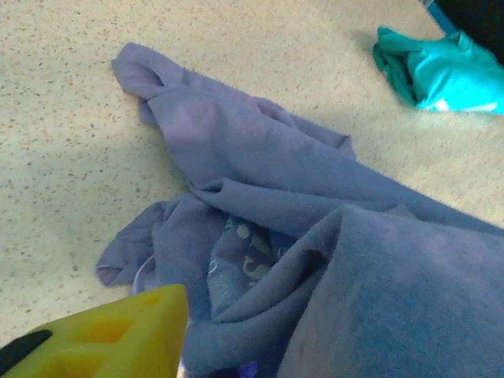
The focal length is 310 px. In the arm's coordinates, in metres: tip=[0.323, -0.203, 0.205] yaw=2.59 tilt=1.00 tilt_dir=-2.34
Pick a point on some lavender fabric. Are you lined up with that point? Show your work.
Lavender fabric: pixel (286, 210)
Where the gripper would land if it went straight down: (183, 331)
Error right in the picture ≈ 0.056 m
Error up in the picture ≈ 0.080 m
Picture right, in the arm's axes = (cos(yaw), sin(yaw)) = (cos(2.59), sin(2.59)) = (-0.852, 0.524)
Picture up, in the arm's axes = (-sin(yaw), cos(yaw)) = (-0.524, -0.852)
Move = error right * picture right + error up * picture up = 0.056 * (-0.852, 0.524) + 0.080 * (-0.524, -0.852) = (-0.090, -0.039) m
Target = tip + move = (0.323, -0.203) + (-0.090, -0.039) = (0.233, -0.242) m
Length of the move = sqrt((-0.090)^2 + (-0.039)^2) = 0.098 m
Lined up (within 0.02 m)? 0.098 >= 0.02, so no
